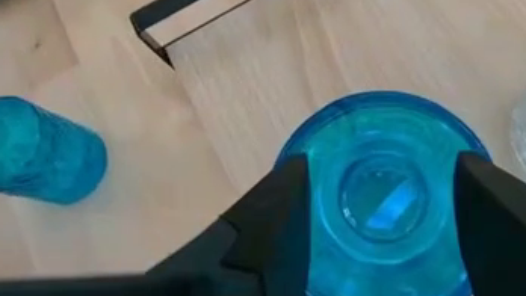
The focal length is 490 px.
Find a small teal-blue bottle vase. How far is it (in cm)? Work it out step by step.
Location: (18, 147)
Endpoints: (15, 195), (32, 103)
Size in the image = sqrt((32 - 15)^2 + (195 - 103)^2) = 94 px
Actual size ≈ 6.2 cm
Distance from the camera = focal length * actual size / size in the image = 490 * 6.2 / 94 = 32.3 cm
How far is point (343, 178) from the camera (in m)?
0.129
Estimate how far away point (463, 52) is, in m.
0.237
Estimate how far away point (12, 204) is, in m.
0.387
